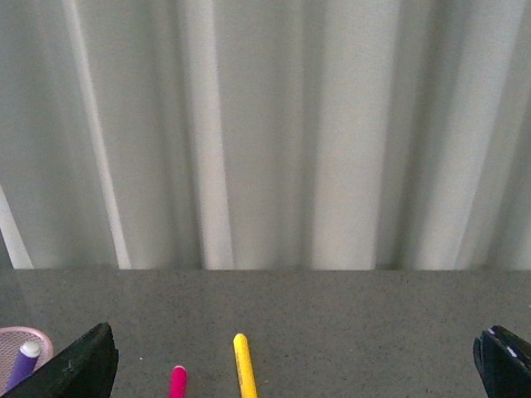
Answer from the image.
Robot: what's my move to the purple pen in my own frame, on all axes?

19.6 centimeters to the left, 19.5 centimeters down, 19.4 centimeters forward

